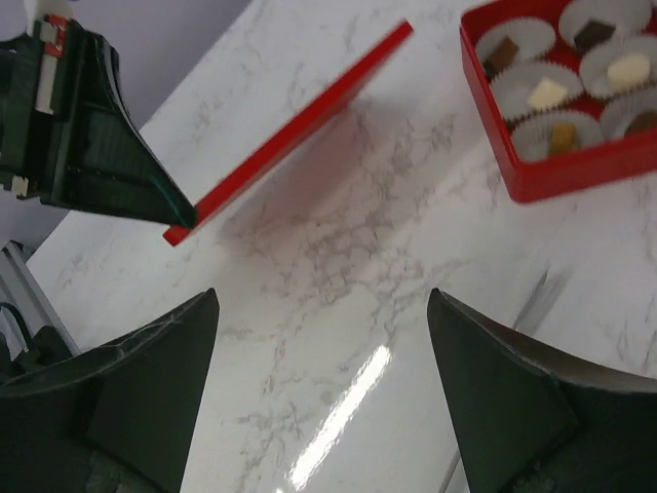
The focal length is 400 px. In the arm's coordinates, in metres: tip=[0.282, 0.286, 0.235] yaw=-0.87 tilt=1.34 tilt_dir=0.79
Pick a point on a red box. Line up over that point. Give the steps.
Red box: at (617, 159)
Where the gripper would land: (425, 381)
Error right in the picture ≈ 0.175 m
Error up in the picture ≈ 0.150 m
Picture right, in the arm's axes = (cos(yaw), sin(yaw)) = (cos(-0.87), sin(-0.87)) = (0.645, -0.764)
Picture up, in the arm's axes = (-sin(yaw), cos(yaw)) = (0.764, 0.645)
Move = error right · picture right + error up · picture up = 0.175 · (0.645, -0.764) + 0.150 · (0.764, 0.645) = (0.227, -0.037) m
New position = tip + move = (0.282, 0.286) + (0.227, -0.037) = (0.509, 0.249) m
Length of the move = √(0.227² + (-0.037)²) = 0.230 m
Lined up to begin with (within 0.02 m)? 0.230 ≥ 0.02, so no
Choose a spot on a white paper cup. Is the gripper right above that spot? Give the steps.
White paper cup: at (530, 138)
Where the gripper would land: (425, 381)
Error right in the picture ≈ 0.124 m
Error up in the picture ≈ 0.204 m
Picture right, in the arm's axes = (cos(yaw), sin(yaw)) = (cos(-0.87), sin(-0.87)) = (0.645, -0.764)
Picture up, in the arm's axes = (-sin(yaw), cos(yaw)) = (0.764, 0.645)
Move = error right · picture right + error up · picture up = 0.124 · (0.645, -0.764) + 0.204 · (0.764, 0.645) = (0.236, 0.037) m
New position = tip + move = (0.282, 0.286) + (0.236, 0.037) = (0.518, 0.323) m
Length of the move = √(0.236² + 0.037²) = 0.239 m
Lined up (within 0.02 m)? 0.239 ≥ 0.02, so no
